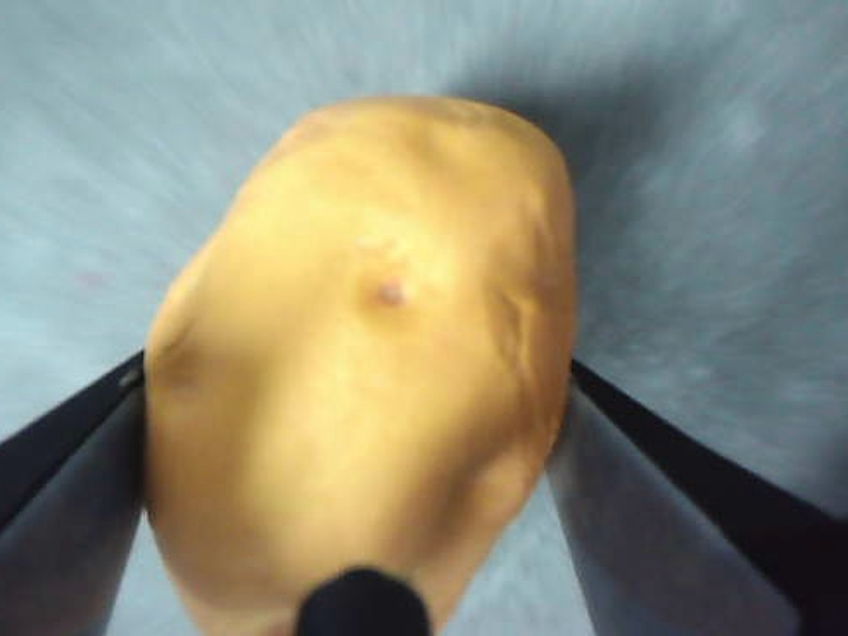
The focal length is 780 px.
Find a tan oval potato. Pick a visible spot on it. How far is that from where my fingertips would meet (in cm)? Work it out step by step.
Where the fingertips would meet: at (350, 369), depth ≈ 13.4 cm
Tan oval potato: at (358, 355), depth ≈ 9.2 cm
Forward = object depth − fingertip depth = 9.2 − 13.4 = -4.2 cm
Right of the fingertips ≈ 0.1 cm
Down from the fingertips ≈ -1.0 cm
Total distance = √(forward² + right² + down²) = √((-4.2)² + 0.1² + (-1.0)²) = 4.3 cm
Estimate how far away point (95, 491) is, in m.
0.099
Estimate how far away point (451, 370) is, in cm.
9.1
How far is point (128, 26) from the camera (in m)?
0.192
